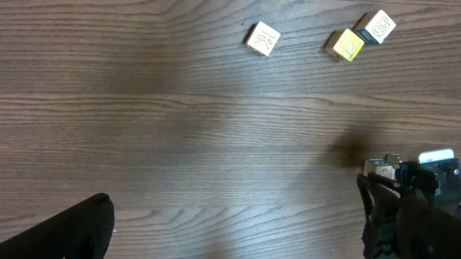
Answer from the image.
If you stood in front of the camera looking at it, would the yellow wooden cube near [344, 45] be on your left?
yes
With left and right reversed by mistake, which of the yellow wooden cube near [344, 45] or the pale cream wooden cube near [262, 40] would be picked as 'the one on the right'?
the pale cream wooden cube
